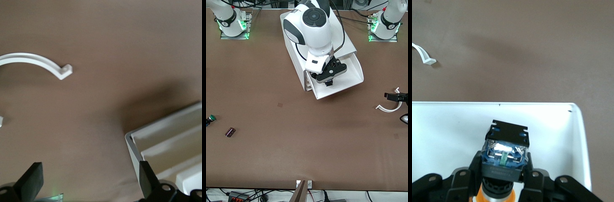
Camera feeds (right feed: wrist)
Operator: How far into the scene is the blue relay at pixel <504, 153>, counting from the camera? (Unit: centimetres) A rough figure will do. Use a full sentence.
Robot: Seen from the camera, the blue relay at pixel <504, 153> lies at a depth of 12 centimetres.
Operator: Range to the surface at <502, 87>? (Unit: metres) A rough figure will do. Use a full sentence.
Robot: From the viewpoint of this photo, the surface at <502, 87> is 0.43 metres away.
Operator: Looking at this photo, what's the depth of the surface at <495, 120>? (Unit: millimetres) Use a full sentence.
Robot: The distance from the camera to the surface at <495, 120> is 146 millimetres.
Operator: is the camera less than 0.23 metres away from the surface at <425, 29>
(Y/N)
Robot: N.
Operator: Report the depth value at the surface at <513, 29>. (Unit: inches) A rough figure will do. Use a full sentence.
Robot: The estimated depth of the surface at <513, 29> from the camera is 17 inches.
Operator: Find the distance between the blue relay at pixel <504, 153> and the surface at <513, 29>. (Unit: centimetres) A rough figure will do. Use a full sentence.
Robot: The distance from the blue relay at pixel <504, 153> to the surface at <513, 29> is 39 centimetres.
